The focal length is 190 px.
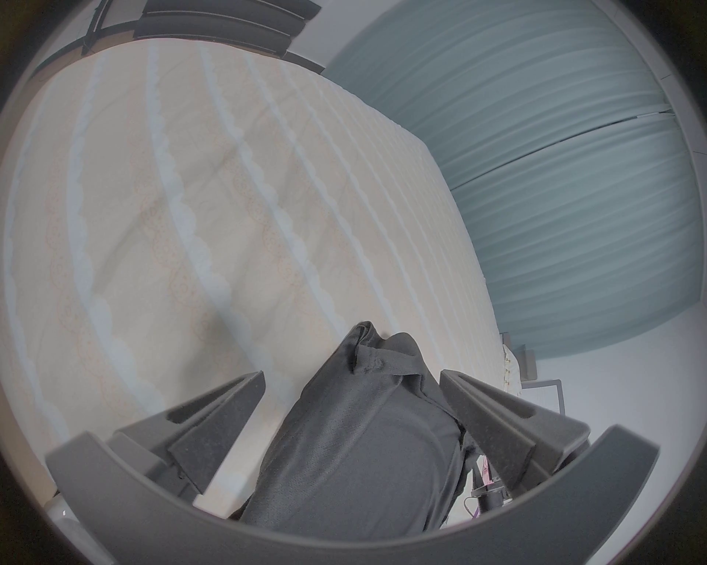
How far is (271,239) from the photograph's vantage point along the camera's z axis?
151 millimetres

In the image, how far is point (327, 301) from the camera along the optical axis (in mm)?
178

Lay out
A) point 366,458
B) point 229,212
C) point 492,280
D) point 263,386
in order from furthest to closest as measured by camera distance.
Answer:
1. point 492,280
2. point 366,458
3. point 229,212
4. point 263,386

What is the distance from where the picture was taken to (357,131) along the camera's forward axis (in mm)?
330

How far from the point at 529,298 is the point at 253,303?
1791mm

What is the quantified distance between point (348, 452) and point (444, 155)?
5.154 feet

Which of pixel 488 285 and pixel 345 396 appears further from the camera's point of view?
pixel 488 285

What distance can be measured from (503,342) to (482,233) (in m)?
0.996

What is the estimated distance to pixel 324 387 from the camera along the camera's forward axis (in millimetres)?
145

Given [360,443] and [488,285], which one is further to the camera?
[488,285]

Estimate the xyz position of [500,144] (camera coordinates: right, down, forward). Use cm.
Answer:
(95.9, -89.6, 87.1)

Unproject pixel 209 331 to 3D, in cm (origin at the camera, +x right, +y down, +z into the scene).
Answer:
(-9.3, 3.1, 10.3)

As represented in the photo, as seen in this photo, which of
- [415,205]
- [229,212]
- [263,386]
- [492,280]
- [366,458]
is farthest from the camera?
[492,280]

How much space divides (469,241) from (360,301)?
101.1 centimetres

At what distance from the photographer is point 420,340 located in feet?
0.920

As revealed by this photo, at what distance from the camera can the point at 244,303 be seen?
0.124 m

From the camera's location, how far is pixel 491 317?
914 mm

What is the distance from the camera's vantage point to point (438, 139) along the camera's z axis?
108.0 cm

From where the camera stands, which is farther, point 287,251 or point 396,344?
point 396,344

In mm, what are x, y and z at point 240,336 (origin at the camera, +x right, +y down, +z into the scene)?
(-77, 37, 117)

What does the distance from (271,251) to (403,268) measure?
0.676 feet

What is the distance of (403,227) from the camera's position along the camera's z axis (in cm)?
33.4

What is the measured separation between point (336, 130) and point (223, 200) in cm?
25.7
